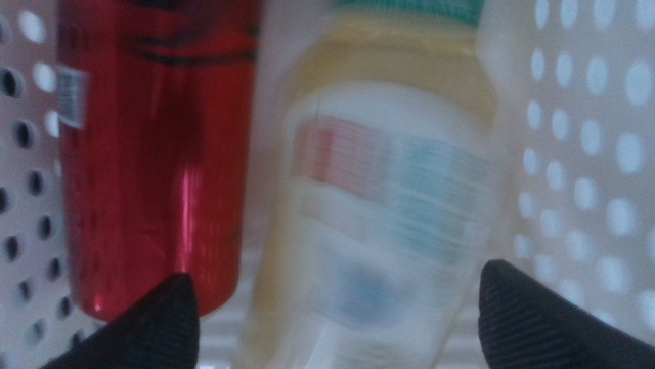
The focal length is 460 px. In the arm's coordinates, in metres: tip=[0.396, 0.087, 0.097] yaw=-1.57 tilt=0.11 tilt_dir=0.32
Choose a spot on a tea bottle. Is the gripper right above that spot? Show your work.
Tea bottle: pixel (378, 204)
Spot straight below the gripper: (343, 217)
Offset right in the image: about 0.014 m
Offset up in the image: about 0.006 m
Image right, in the arm's axes = (cos(yaw), sin(yaw)) = (cos(-1.57), sin(-1.57)) = (0.001, -1.000)
Image up, in the arm's axes = (-sin(yaw), cos(yaw)) = (1.000, 0.001)
Move = offset right * image right + offset up * image up = 0.014 * (0.001, -1.000) + 0.006 * (1.000, 0.001) = (0.006, -0.014) m
Target = tip + move = (0.396, 0.087) + (0.006, -0.014) = (0.402, 0.073) m
Length of the move = sqrt(0.006^2 + (-0.014)^2) = 0.015 m
Lined up (within 0.02 m)? 0.015 < 0.02, so yes
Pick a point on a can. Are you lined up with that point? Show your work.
Can: pixel (154, 154)
Spot straight below the gripper: (343, 217)
Offset right in the image: about -0.064 m
Offset up in the image: about 0.031 m
Image right, in the arm's axes = (cos(yaw), sin(yaw)) = (cos(-1.57), sin(-1.57)) = (0.001, -1.000)
Image up, in the arm's axes = (-sin(yaw), cos(yaw)) = (1.000, 0.001)
Move = offset right * image right + offset up * image up = -0.064 * (0.001, -1.000) + 0.031 * (1.000, 0.001) = (0.031, 0.064) m
Target = tip + move = (0.396, 0.087) + (0.031, 0.064) = (0.427, 0.151) m
Length of the move = sqrt(0.031^2 + 0.064^2) = 0.071 m
Lined up (within 0.02 m)? 0.071 >= 0.02, so no
